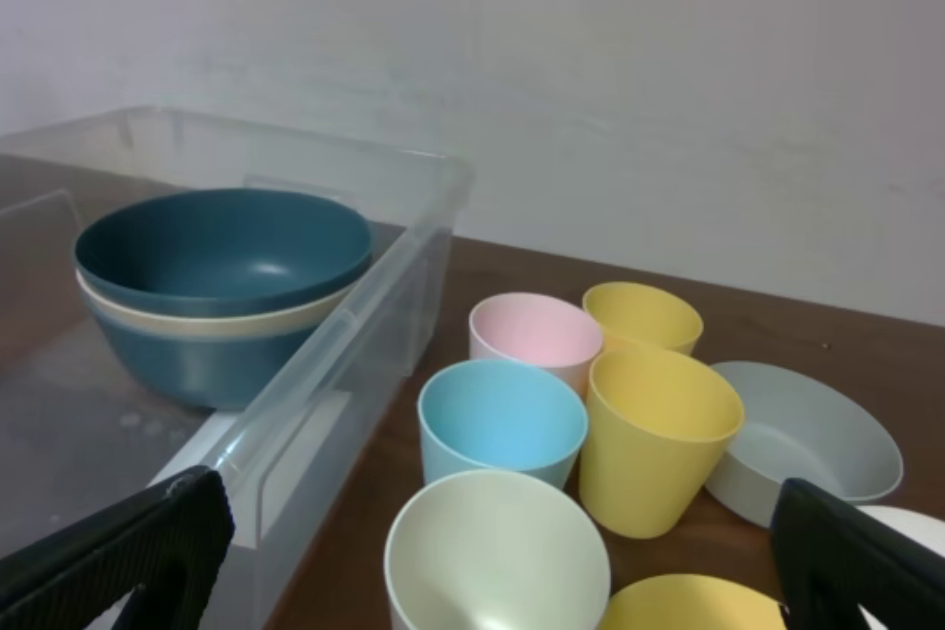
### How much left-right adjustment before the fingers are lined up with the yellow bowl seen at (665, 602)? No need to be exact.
Laterally, the yellow bowl seen at (665, 602) lies away from the gripper tips by 7 centimeters to the right.

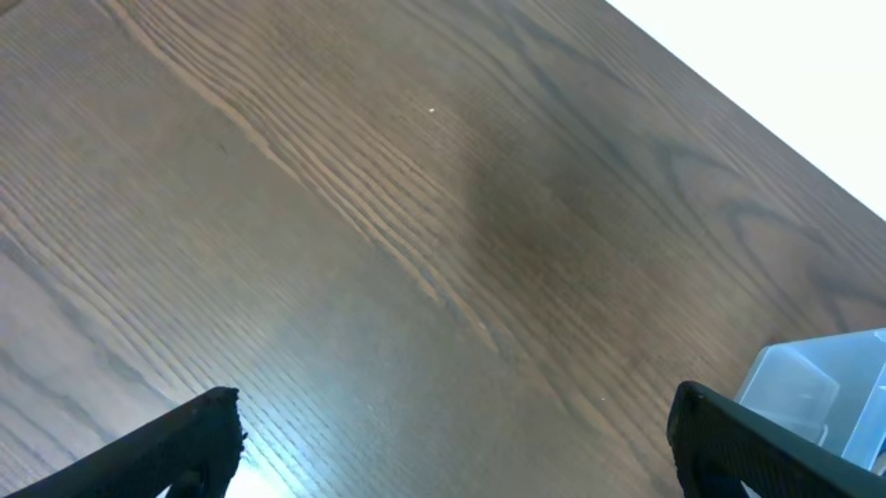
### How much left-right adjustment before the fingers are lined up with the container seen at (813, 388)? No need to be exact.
Laterally, the container seen at (813, 388) lies away from the gripper tips by 32 centimeters to the right.

